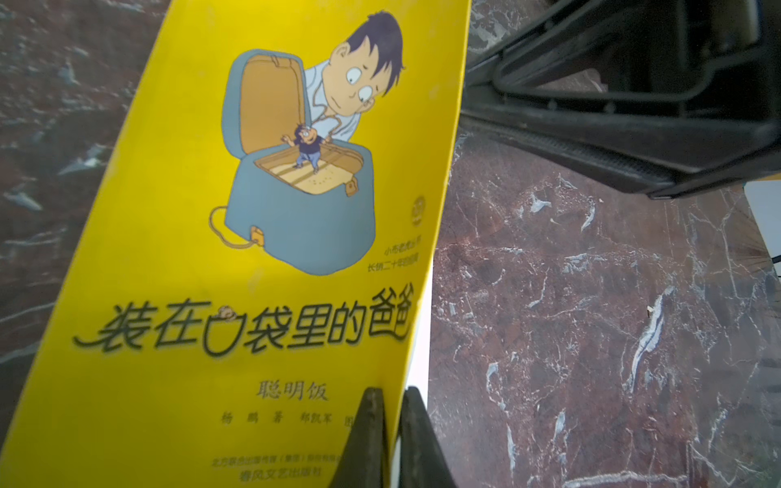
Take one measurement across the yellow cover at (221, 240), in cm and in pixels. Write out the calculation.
Physical size ≈ 13.0 cm
Edge pixels: (91, 213), (423, 282)
Size in pixels = √((423 - 91)² + (282 - 213)²) = 339 px
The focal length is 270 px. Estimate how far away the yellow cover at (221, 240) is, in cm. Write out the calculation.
Depth = focal length × physical size / size in pixels = 270 × 13.0 / 339 = 10.4 cm
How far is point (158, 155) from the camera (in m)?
0.115
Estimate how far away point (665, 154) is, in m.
0.082
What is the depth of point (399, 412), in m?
0.081
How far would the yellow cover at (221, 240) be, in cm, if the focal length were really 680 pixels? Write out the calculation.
Depth = focal length × physical size / size in pixels = 680 × 13.0 / 339 = 26.1 cm
